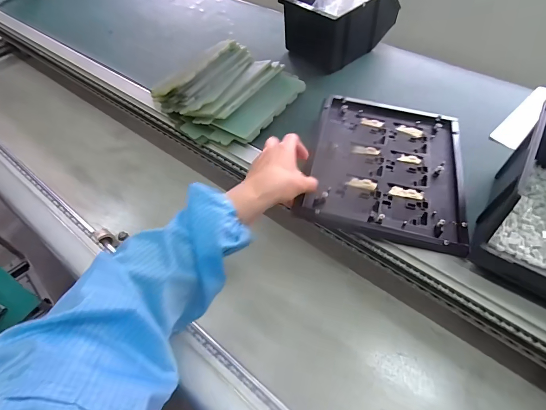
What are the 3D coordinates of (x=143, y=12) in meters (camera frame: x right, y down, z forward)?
(-0.380, -0.567, 0.940)

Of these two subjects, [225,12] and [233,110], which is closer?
[233,110]

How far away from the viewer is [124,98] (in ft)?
2.302

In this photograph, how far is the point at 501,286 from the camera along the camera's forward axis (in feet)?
1.301

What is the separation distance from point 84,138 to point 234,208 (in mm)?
613

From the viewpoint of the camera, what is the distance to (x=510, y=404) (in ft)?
1.372

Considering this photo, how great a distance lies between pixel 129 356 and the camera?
0.917ft

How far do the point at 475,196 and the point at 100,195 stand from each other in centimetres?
68.8

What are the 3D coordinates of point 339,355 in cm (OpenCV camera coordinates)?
(9.8, 22.2, 47.0)

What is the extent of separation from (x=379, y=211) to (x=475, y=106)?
1.078 feet

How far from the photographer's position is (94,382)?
221 millimetres

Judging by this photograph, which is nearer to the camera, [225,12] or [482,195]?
[482,195]

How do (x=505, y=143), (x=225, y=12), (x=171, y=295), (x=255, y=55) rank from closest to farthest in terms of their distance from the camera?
(x=171, y=295)
(x=505, y=143)
(x=255, y=55)
(x=225, y=12)

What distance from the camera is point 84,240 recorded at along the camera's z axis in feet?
1.540

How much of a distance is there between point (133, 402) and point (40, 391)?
6.1 centimetres

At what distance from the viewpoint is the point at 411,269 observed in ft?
1.413

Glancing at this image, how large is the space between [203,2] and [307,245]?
0.833 m

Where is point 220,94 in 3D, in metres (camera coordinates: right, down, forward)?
(-0.097, -0.203, 0.589)

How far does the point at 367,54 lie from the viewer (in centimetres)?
71.4

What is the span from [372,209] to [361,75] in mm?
357

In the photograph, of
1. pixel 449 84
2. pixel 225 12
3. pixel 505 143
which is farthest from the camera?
pixel 225 12

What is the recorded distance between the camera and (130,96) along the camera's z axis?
0.690 m

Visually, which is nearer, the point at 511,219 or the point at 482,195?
the point at 511,219
